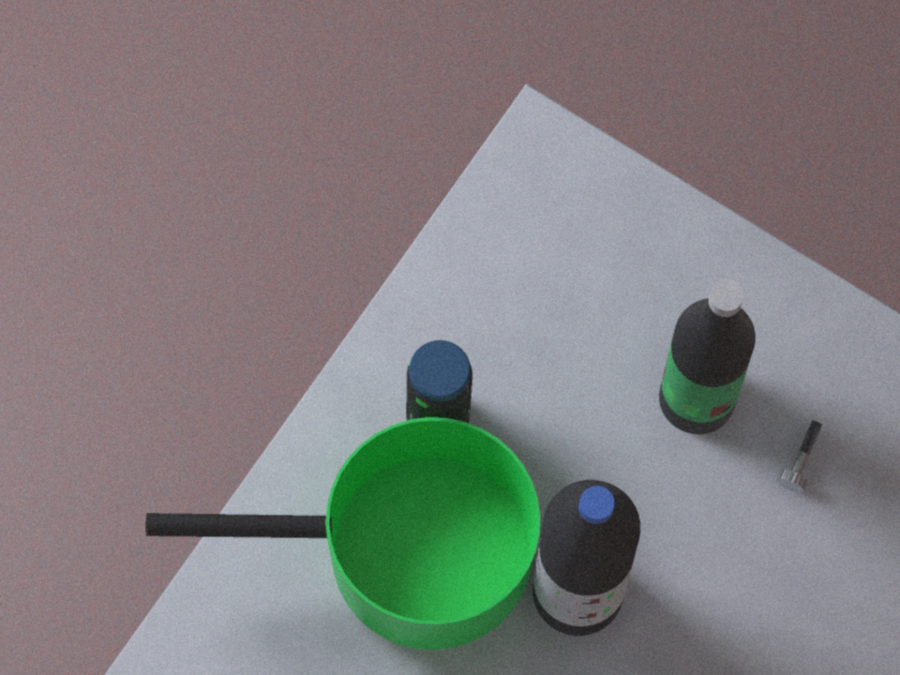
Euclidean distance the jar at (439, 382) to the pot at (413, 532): 0.2m
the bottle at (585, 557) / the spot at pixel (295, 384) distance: 1.1m
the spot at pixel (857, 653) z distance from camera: 3.1m
